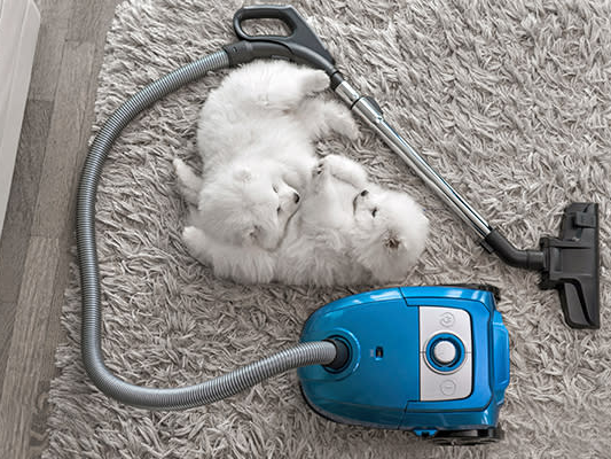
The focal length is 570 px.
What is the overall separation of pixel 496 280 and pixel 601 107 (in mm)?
594

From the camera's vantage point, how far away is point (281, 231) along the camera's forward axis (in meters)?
1.35

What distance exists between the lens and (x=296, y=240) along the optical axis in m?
1.37

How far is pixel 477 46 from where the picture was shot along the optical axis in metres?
1.61

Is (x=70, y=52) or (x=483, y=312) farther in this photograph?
(x=70, y=52)

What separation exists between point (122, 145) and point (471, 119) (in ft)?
3.20

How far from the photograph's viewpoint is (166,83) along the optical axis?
1.53m

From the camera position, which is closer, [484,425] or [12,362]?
[484,425]

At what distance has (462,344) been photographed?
1.19 m

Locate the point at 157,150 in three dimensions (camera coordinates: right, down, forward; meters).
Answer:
(-0.41, -0.22, 1.57)

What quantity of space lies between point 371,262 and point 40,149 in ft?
3.19

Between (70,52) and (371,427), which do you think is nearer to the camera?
(371,427)

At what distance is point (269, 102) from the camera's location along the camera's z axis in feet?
4.55

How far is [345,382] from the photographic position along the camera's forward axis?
4.03 ft

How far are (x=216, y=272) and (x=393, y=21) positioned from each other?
2.88 feet

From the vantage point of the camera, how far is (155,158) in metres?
1.57

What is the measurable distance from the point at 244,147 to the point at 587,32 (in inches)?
41.9

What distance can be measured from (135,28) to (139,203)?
1.65 ft

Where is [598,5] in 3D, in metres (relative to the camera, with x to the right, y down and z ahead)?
(0.86, -0.65, 1.63)

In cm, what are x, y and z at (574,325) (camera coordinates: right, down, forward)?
(71, 25, 148)

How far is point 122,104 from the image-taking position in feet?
5.09
